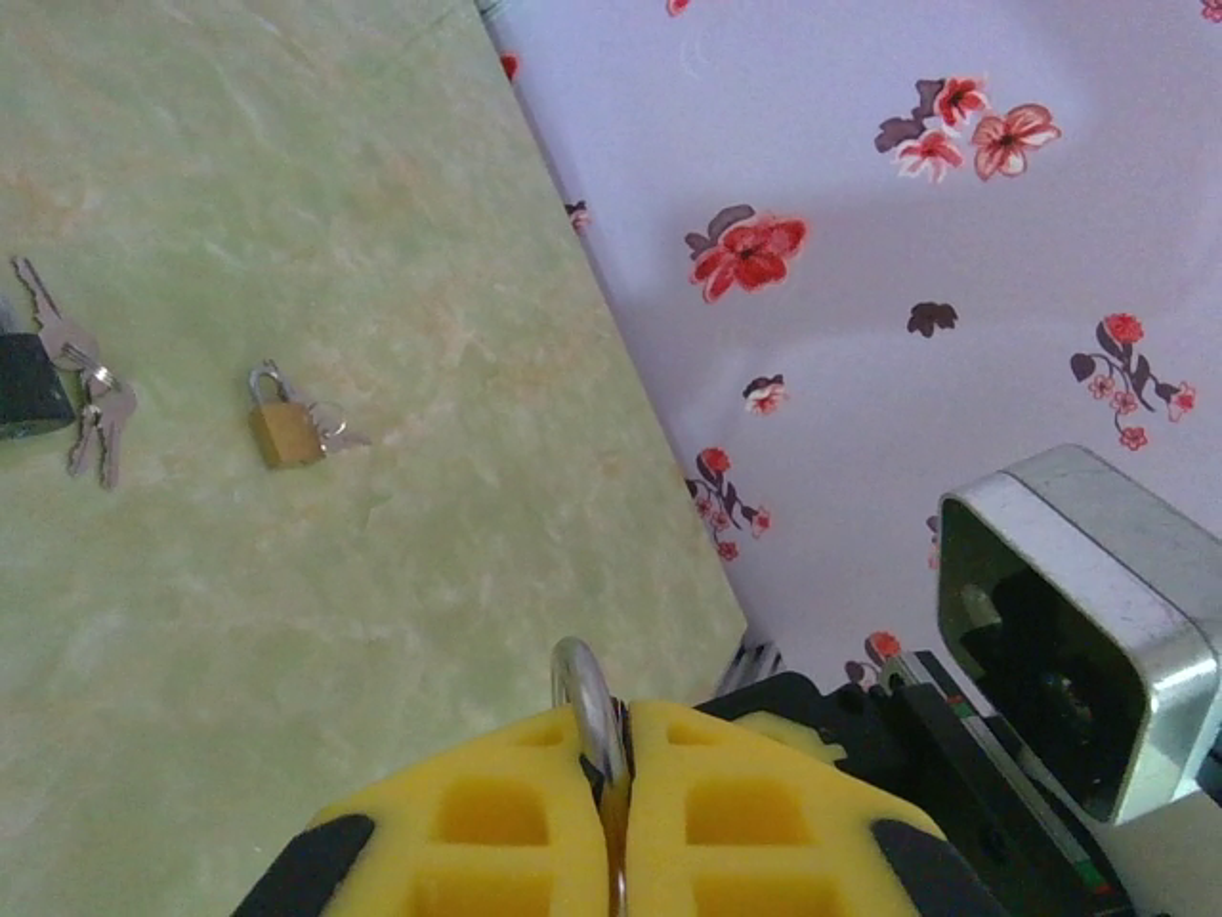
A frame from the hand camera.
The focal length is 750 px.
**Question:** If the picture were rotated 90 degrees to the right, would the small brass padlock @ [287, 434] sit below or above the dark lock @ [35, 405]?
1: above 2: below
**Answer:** 2

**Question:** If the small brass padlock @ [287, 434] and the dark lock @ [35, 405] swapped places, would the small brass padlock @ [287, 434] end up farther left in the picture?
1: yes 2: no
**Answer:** 1

